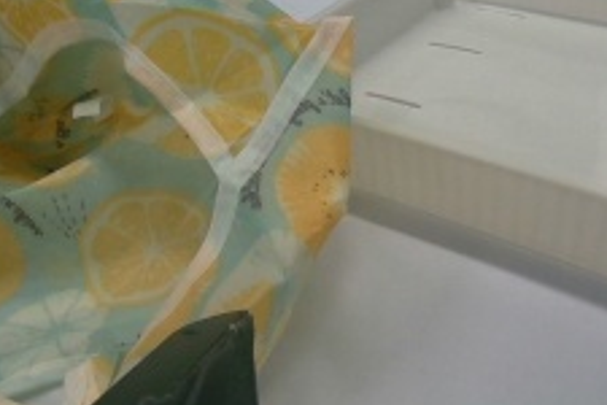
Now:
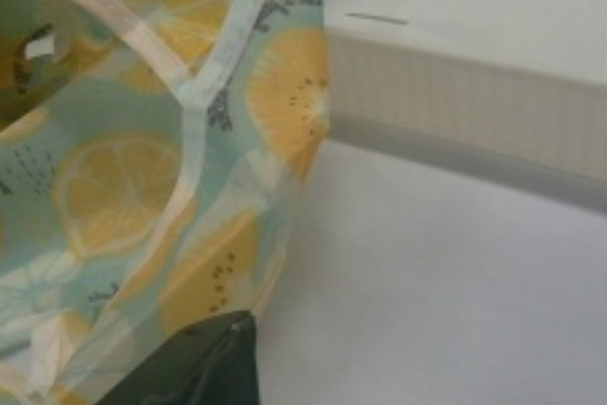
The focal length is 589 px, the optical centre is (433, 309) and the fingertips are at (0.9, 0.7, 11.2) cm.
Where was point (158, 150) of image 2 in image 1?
[185, 209]
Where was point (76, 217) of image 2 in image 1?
[99, 261]
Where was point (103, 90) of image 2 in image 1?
[141, 151]
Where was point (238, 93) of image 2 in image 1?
[270, 176]
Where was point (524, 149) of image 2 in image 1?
[522, 237]
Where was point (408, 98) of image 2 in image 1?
[419, 182]
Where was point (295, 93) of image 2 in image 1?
[319, 180]
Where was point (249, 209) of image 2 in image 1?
[267, 280]
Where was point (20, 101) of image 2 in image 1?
[56, 154]
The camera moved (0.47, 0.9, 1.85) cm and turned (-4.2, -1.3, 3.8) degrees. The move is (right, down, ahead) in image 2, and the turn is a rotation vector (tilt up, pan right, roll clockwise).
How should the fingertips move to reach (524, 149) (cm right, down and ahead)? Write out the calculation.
Match in image 1: (522, 237)
Lens distortion: small
Without the rotation = (522, 237) rotated by (4.2, 1.3, -3.8) degrees = (530, 186)
Shift in y = 186 - 149 = 37 px
Pixels from centre = 186 - 309 = -123 px
Depth = (focal length · move down - pixels from centre · move ahead) / shift = (589 · 0.9 - (-123) · 1.85) / 37 = (530.1 - (-227.55)) / 37 = 757.65 / 37 = 20.5 cm
Right of the camera = (x - centre x) · depth / focal length = (524 - 433) · 20.5 / 589 = 3.2 cm
Down from the camera = (y - centre y) · depth / focal length = (149 - 309) · 20.5 / 589 = -5.6 cm
From the fingertips = (right, down, depth) - fingertips = (3.2, -5.6, 20.5) - (0.9, 0.7, 11.2) = (2.3, -6.3, 9.3) cm
Between the fingers? no
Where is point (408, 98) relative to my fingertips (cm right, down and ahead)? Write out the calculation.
Match in image 1: (419, 182)
Lens distortion: small
Without the rotation = (419, 182) rotated by (4.2, 1.3, -3.8) degrees = (422, 137)
Shift in y = 137 - 98 = 39 px
Pixels from centre = 137 - 309 = -172 px
Depth = (focal length · move down - pixels from centre · move ahead) / shift = (589 · 0.9 - (-172) · 1.85) / 39 = (530.1 - (-318.2)) / 39 = 848.3 / 39 = 21.8 cm
Right of the camera = (x - centre x) · depth / focal length = (408 - 433) · 21.8 / 589 = -0.9 cm
Down from the camera = (y - centre y) · depth / focal length = (98 - 309) · 21.8 / 589 = -7.8 cm
From the fingertips = (right, down, depth) - fingertips = (-0.9, -7.8, 21.8) - (0.9, 0.7, 11.2) = (-1.8, -8.5, 10.6) cm
Between the fingers? no
